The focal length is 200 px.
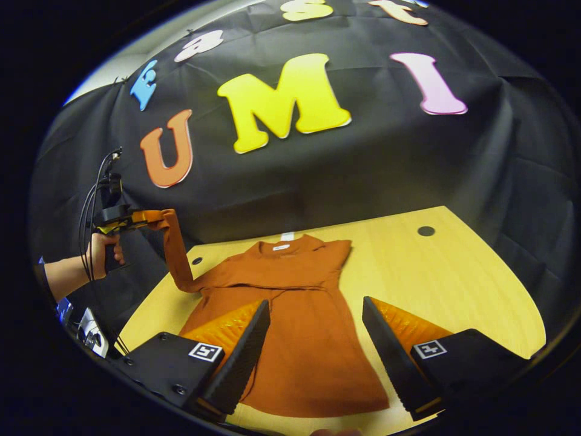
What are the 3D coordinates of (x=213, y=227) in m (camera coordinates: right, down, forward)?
(-0.325, 0.046, 0.776)

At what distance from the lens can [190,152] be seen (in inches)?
23.61

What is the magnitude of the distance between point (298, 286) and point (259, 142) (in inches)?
18.23

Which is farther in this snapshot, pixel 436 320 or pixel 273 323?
pixel 273 323

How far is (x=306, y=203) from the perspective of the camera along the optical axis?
2.080ft

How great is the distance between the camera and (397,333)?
78 millimetres

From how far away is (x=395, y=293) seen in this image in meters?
0.327

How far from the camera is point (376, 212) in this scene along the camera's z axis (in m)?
0.622

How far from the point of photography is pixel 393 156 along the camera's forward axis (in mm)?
480

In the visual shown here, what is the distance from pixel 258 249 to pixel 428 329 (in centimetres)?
60.0

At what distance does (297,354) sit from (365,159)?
56.1 cm

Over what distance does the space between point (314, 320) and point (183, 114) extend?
2.729 ft

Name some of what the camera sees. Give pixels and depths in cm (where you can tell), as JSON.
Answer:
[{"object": "sleeve", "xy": [172, 251]}, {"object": "garment", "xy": [295, 327], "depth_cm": 32.5}, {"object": "table", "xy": [459, 284], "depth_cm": 26.3}]

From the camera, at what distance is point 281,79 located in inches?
16.93

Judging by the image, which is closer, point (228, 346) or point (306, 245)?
point (228, 346)

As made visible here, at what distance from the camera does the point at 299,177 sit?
572 mm

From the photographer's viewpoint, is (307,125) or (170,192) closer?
(307,125)

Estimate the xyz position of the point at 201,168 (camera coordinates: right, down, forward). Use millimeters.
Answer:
(-321, -197, 619)
